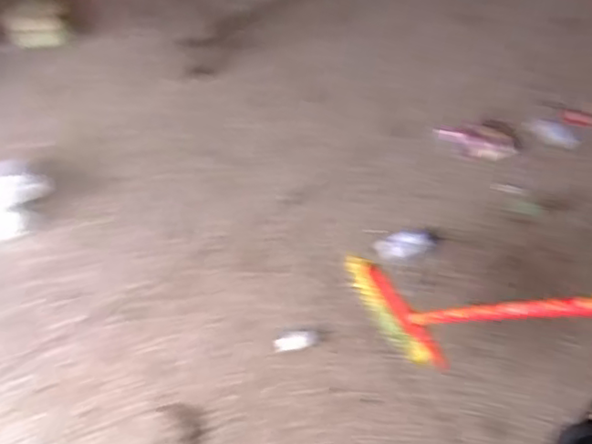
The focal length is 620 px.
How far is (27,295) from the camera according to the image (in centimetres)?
168.3

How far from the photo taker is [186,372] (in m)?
1.475

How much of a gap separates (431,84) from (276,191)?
0.587 m

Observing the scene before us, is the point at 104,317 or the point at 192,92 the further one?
the point at 192,92

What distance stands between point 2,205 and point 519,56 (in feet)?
4.791

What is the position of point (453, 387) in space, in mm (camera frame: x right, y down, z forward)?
(352, 368, 1325)

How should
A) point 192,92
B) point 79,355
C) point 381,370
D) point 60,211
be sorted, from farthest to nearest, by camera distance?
1. point 192,92
2. point 60,211
3. point 79,355
4. point 381,370

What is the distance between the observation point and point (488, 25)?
6.358ft

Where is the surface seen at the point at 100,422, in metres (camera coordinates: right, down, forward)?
(-0.403, 0.435, 1.437)

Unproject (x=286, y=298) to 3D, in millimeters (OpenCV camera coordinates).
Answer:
(-12, 186, 1523)

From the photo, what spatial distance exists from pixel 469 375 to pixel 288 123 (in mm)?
900

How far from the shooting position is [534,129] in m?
1.623

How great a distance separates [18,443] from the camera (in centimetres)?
146.6

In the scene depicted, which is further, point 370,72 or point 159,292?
point 370,72

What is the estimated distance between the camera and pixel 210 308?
1.547m

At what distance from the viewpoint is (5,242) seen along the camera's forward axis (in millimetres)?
1766

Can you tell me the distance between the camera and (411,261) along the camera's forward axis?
4.912ft

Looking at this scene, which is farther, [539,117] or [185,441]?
[539,117]

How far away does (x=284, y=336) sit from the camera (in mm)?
1465

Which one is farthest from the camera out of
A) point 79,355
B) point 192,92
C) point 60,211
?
point 192,92

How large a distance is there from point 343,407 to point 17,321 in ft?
2.715

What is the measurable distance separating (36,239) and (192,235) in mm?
394

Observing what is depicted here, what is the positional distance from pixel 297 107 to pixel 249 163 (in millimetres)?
247
